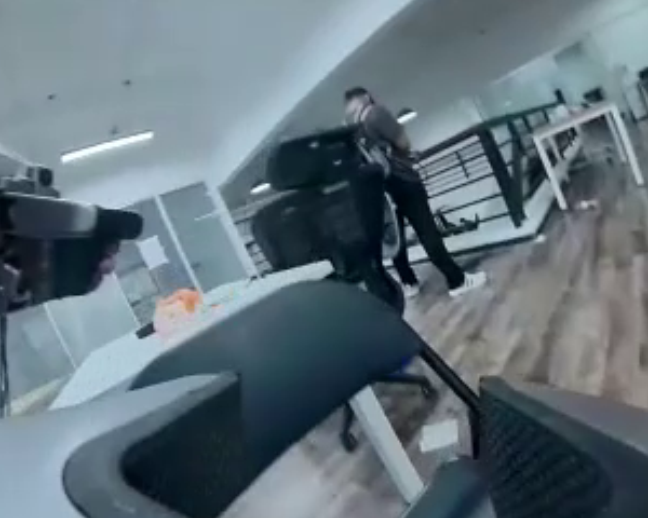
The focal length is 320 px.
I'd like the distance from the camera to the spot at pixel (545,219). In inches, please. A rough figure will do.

around 97 inches

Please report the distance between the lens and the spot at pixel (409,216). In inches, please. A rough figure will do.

around 83 inches

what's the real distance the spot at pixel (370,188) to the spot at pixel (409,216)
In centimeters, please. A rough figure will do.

around 111 centimeters

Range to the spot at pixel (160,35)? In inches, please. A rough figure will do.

around 124 inches

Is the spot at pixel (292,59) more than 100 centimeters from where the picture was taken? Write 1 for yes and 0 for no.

1

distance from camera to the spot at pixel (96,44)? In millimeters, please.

around 2781 millimeters

